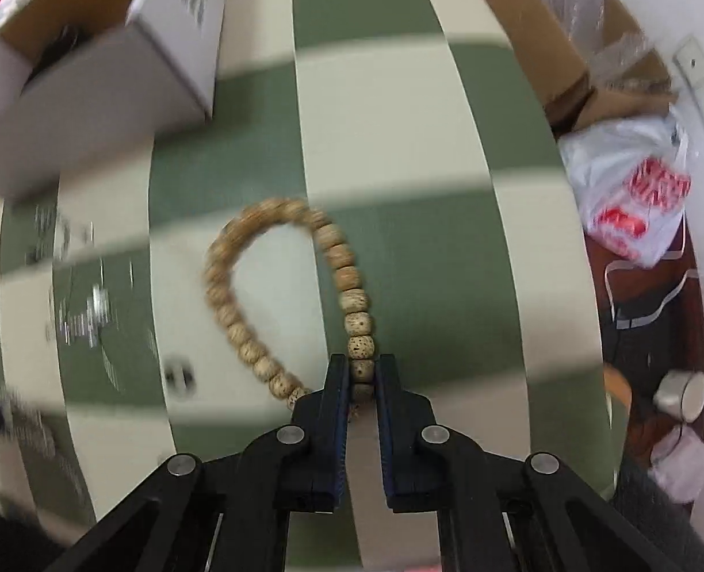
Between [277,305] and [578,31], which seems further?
[578,31]

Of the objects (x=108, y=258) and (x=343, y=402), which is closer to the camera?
(x=343, y=402)

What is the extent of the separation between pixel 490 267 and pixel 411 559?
0.133 metres

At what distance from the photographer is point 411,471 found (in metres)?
0.070

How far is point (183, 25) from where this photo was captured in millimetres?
112

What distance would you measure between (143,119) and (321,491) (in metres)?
0.166

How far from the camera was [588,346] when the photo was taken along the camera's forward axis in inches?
4.95

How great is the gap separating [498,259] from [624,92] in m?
0.538

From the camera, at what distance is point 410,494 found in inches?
2.53

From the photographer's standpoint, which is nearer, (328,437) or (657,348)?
(328,437)

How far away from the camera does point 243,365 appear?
0.135m

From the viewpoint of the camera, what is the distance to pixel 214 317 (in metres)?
0.138

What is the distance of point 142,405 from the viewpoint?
0.137 m

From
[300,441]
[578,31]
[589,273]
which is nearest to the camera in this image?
[300,441]

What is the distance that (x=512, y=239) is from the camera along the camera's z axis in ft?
0.433

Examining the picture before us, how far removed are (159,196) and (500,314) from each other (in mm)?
158

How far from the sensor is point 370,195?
0.138 meters

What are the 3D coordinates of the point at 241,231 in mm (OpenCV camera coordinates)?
(-45, -22, 137)

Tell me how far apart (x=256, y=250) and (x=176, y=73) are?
0.082m

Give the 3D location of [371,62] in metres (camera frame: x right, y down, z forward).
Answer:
(0.009, -0.105, 0.143)

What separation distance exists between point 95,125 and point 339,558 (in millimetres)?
231

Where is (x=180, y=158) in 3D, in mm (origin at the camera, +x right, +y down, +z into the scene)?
(-81, -59, 146)

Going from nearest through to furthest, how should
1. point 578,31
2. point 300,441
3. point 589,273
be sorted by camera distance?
point 300,441 < point 589,273 < point 578,31
